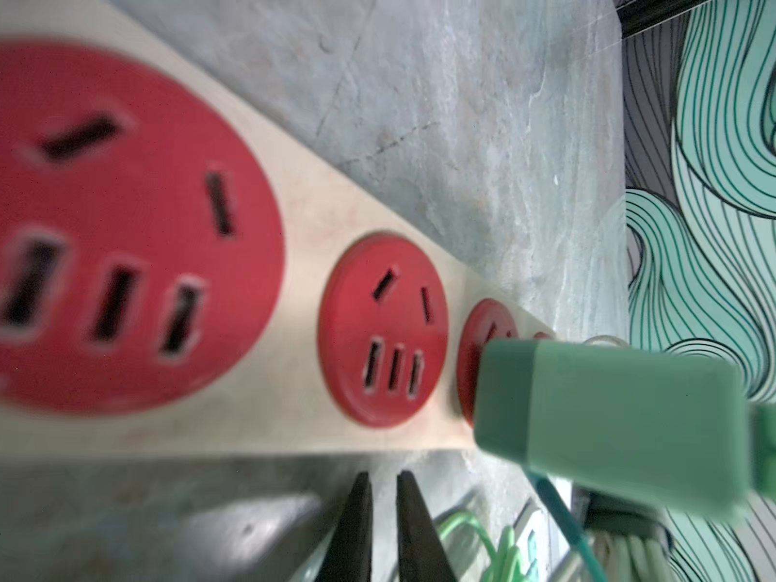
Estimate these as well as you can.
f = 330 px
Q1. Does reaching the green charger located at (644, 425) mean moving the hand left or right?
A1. It's right for the green charger located at (644, 425).

